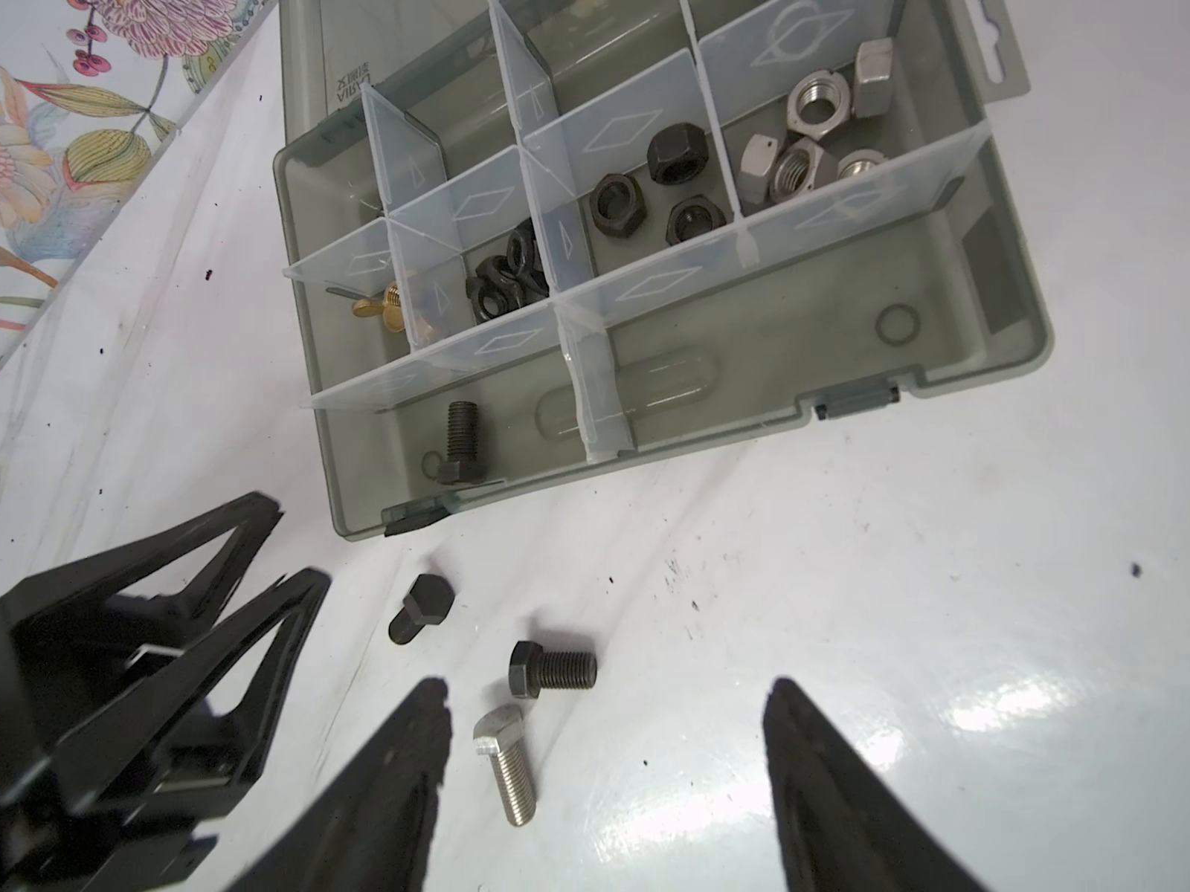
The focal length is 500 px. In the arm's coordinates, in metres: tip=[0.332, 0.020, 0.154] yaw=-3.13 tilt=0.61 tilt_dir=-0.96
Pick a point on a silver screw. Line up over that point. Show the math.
Silver screw: pixel (504, 760)
Where the gripper would land: (723, 557)
Error right in the picture ≈ -0.108 m
Error up in the picture ≈ -0.102 m
Picture right, in the arm's axes = (cos(yaw), sin(yaw)) = (cos(-3.13), sin(-3.13)) = (-1.000, -0.012)
Picture up, in the arm's axes = (-sin(yaw), cos(yaw)) = (0.012, -1.000)
Move = error right * picture right + error up * picture up = -0.108 * (-1.000, -0.012) + (-0.102) * (0.012, -1.000) = (0.107, 0.103) m
Target = tip + move = (0.332, 0.020) + (0.107, 0.103) = (0.439, 0.123) m
Length of the move = sqrt(0.107^2 + 0.103^2) = 0.149 m
Lined up before the move (within 0.02 m)? 0.149 >= 0.02, so no
